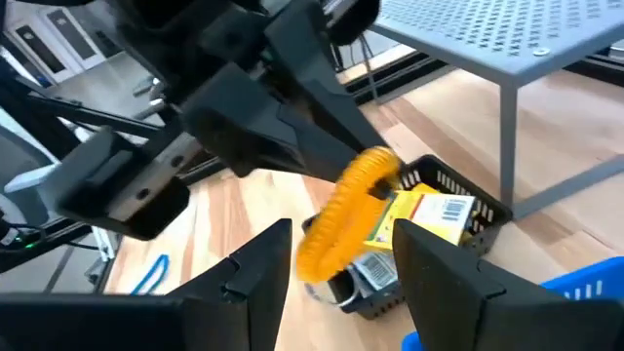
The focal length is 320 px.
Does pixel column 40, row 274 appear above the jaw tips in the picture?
Nope.
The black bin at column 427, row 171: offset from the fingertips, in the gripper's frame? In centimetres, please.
10.9 centimetres to the right, then 5.4 centimetres down, then 21.7 centimetres forward.
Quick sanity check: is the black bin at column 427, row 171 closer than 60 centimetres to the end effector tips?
Yep.
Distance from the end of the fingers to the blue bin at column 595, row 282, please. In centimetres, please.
19.7 centimetres.
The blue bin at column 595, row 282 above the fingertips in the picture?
Nope.
